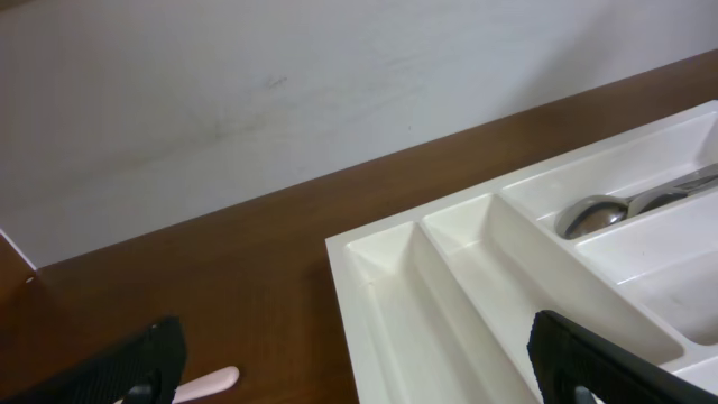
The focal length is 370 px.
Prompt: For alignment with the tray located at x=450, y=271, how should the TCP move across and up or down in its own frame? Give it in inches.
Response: Right 2.9in and down 4.3in.

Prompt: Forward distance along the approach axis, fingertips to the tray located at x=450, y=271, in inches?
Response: 6.8in.

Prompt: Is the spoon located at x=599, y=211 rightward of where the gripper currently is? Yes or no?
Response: Yes.

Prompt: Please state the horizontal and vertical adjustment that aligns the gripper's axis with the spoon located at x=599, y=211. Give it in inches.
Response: Right 9.0in and down 3.4in.

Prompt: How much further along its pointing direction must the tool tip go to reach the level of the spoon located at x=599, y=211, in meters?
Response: 0.236m.

